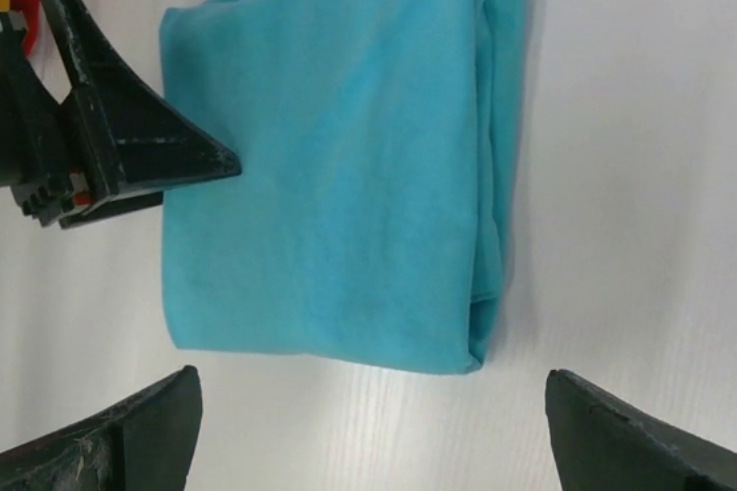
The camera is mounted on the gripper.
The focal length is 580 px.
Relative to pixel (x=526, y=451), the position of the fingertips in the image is higher.
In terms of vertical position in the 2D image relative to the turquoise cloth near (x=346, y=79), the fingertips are further down.
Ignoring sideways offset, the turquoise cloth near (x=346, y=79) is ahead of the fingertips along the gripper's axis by 7.9in.
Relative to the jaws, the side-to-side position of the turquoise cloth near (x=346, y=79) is 0.7in left.
